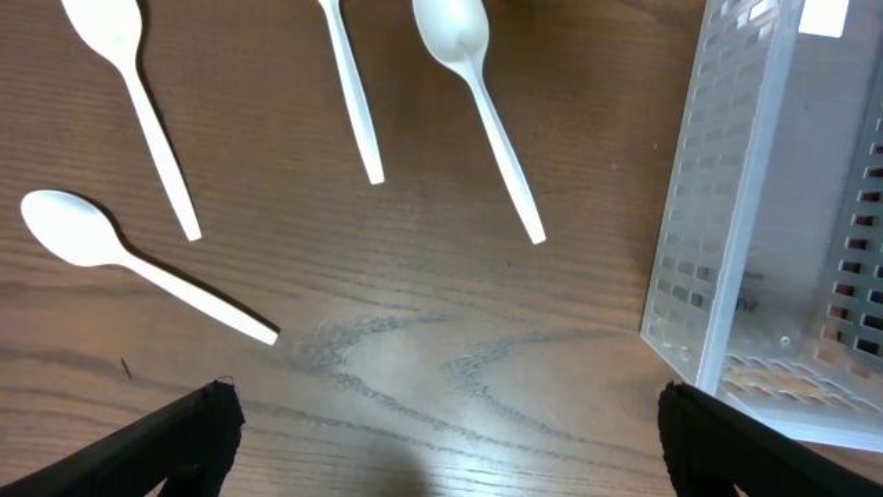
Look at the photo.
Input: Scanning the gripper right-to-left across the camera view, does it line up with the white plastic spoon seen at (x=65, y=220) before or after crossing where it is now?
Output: after
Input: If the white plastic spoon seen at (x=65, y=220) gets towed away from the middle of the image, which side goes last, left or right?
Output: right
